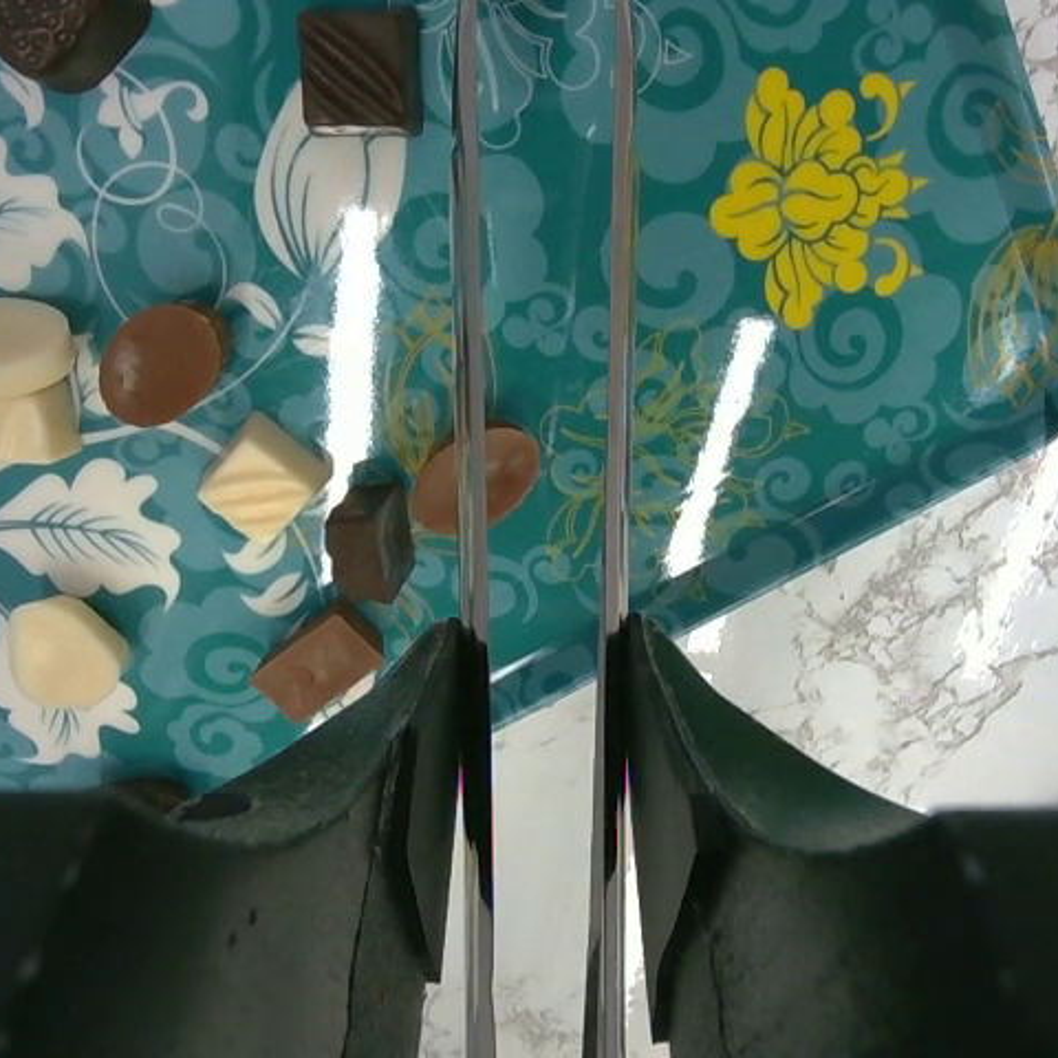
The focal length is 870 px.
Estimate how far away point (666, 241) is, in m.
0.22
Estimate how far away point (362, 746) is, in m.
0.09
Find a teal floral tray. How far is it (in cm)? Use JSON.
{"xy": [871, 329], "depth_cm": 23.1}
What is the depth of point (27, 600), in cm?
25.3
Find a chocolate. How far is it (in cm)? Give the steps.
Pixel: (360, 82)
Edges: (303, 75), (417, 70)
Size in the image = √((417 - 303)² + (75 - 70)²) = 114 px
True size ≈ 2.6 cm
Distance = focal length × true size / size in the image = 870 × 2.6 / 114 = 19.8 cm
